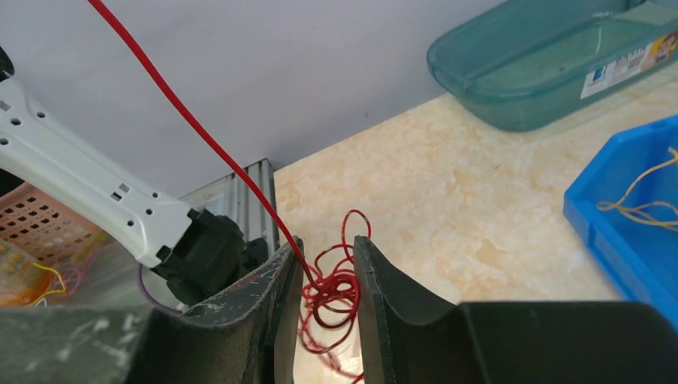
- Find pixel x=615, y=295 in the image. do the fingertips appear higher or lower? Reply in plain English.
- In the image, the fingertips appear higher than pixel x=615, y=295.
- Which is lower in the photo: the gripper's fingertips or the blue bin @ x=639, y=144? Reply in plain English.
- In the photo, the gripper's fingertips appear lower than the blue bin @ x=639, y=144.
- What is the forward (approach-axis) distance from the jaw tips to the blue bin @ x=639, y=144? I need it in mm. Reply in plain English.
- Projected onto the approach axis, the distance from the fingertips to the blue bin @ x=639, y=144 comes to 129 millimetres.
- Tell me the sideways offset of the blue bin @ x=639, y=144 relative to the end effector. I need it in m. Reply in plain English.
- The side-to-side move that centers the gripper on the blue bin @ x=639, y=144 is 0.25 metres right.
